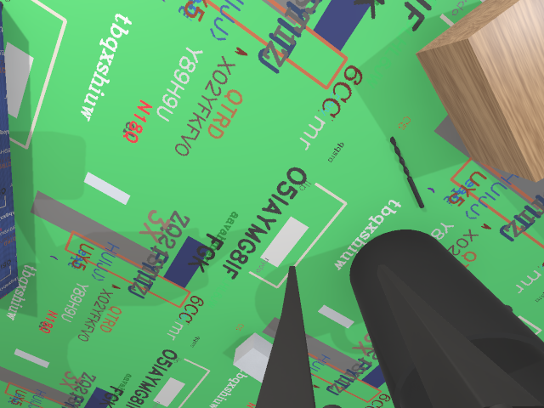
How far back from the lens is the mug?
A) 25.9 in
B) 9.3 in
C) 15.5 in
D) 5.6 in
D) 5.6 in
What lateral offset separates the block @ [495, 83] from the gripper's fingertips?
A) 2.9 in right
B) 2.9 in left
A) 2.9 in right
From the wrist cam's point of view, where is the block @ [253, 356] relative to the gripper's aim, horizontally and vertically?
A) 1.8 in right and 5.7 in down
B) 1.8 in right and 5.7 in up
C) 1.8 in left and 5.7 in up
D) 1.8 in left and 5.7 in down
D) 1.8 in left and 5.7 in down
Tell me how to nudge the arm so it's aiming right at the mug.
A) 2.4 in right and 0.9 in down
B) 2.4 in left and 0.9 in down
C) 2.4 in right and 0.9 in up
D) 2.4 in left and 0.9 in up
A) 2.4 in right and 0.9 in down
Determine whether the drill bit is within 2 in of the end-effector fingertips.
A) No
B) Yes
A) No
